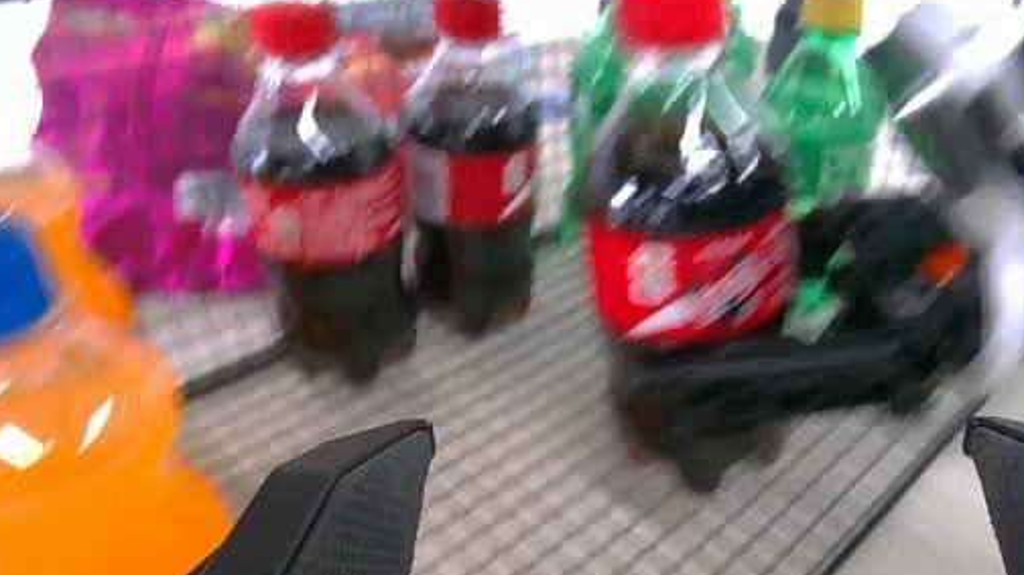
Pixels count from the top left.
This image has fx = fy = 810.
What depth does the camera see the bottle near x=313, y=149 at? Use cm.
29.4
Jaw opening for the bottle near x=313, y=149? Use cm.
6.0
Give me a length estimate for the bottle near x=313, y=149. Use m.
0.155
